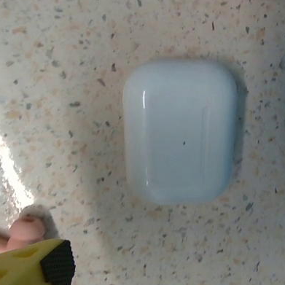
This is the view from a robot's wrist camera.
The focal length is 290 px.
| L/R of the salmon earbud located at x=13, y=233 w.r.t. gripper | left |
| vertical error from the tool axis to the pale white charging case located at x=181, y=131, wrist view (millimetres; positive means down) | -30 |
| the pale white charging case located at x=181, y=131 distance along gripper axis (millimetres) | 30 |
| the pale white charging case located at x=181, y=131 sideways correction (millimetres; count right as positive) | -2 |
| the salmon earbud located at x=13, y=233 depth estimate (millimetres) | 120 |
